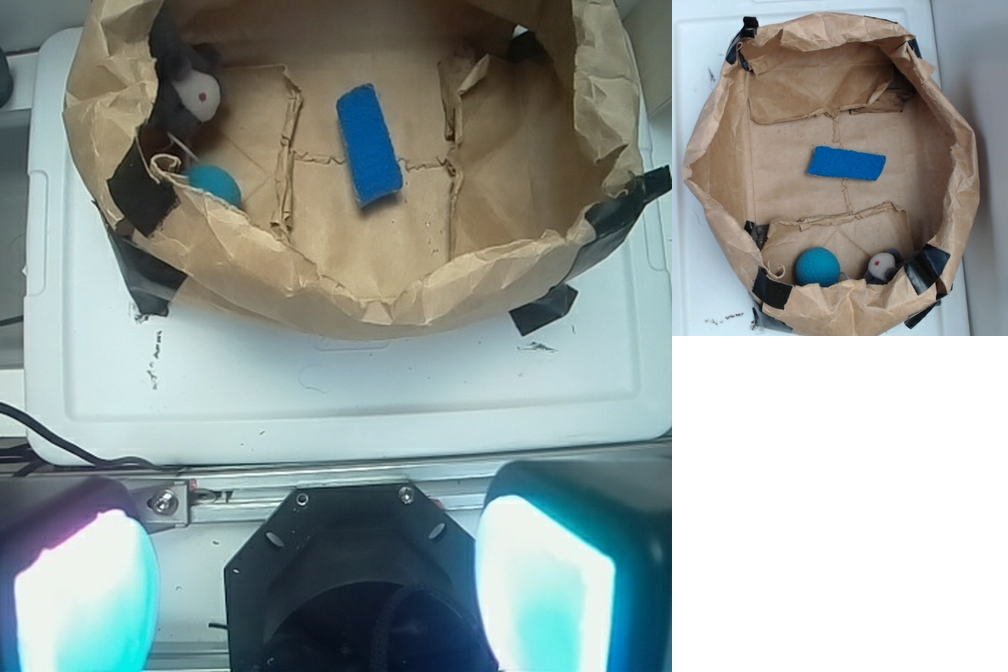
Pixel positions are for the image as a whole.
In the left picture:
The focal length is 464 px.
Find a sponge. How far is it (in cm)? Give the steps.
Pixel: (370, 145)
Endpoints: (347, 150), (390, 139)
Span in the image = sqrt((390 - 347)^2 + (150 - 139)^2) = 44 px
True span ≈ 2.8 cm
Depth = focal length * true span / span in the image = 464 * 2.8 / 44 = 29.5 cm
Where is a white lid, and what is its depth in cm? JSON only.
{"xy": [362, 385], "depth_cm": 28.4}
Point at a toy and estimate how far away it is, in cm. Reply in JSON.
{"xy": [197, 87], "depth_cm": 25.2}
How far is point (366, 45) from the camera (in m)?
0.296
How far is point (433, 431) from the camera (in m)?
0.282
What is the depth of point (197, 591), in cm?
27.8
